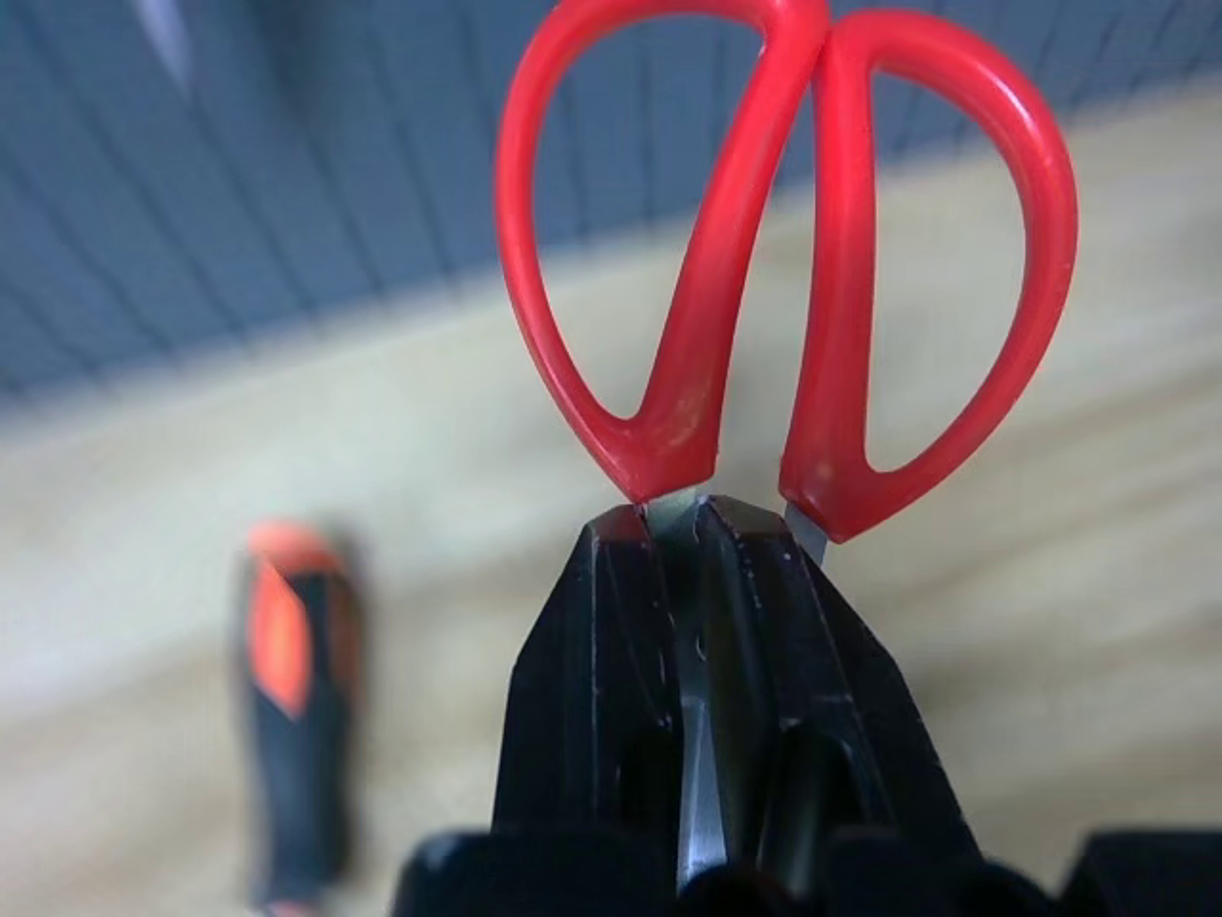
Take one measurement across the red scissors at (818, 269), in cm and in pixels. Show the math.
Real size ≈ 7.6 cm
Endpoints: (498, 229), (1065, 301)
Size in pixels = √((1065 − 498)² + (301 − 229)²) = 572 px
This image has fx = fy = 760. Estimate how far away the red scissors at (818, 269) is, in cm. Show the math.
Depth = focal length × real size / size in pixels = 760 × 7.6 / 572 = 10.1 cm
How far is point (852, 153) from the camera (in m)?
0.10
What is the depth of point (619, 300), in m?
0.25
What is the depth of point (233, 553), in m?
0.22
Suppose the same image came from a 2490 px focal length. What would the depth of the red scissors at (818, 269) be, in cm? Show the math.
Depth = focal length × real size / size in pixels = 2490 × 7.6 / 572 = 33.1 cm
